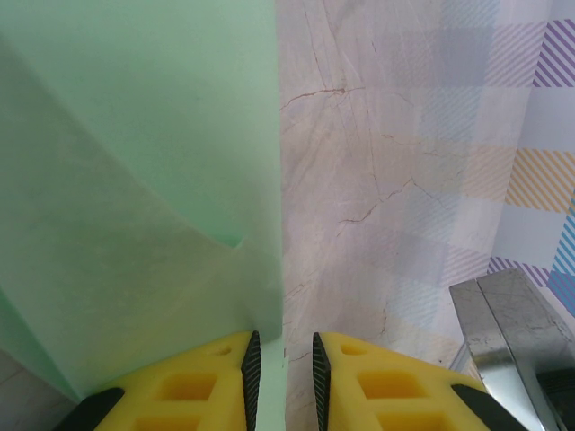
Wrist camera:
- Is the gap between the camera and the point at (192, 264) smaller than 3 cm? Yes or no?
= no
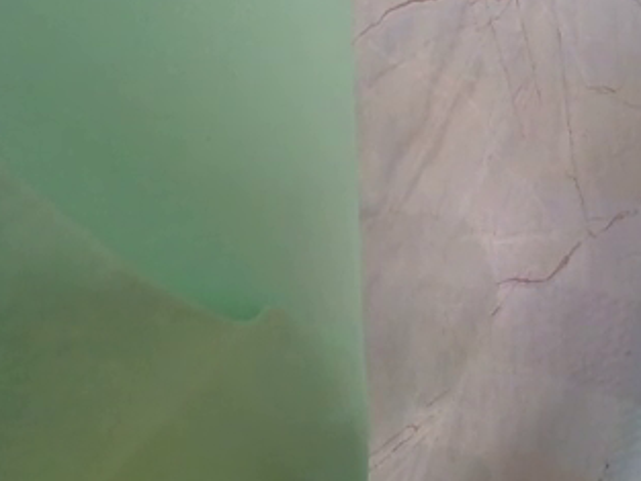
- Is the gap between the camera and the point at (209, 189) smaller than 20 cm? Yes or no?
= yes
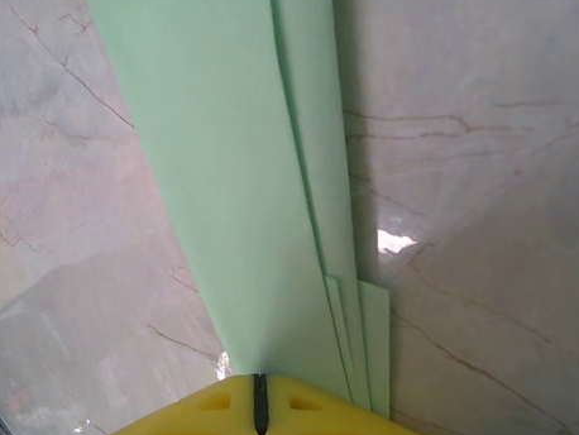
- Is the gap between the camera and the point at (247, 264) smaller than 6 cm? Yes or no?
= no
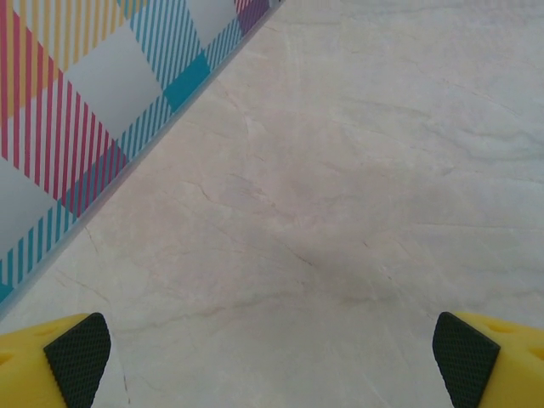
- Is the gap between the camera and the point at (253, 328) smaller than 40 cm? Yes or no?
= yes
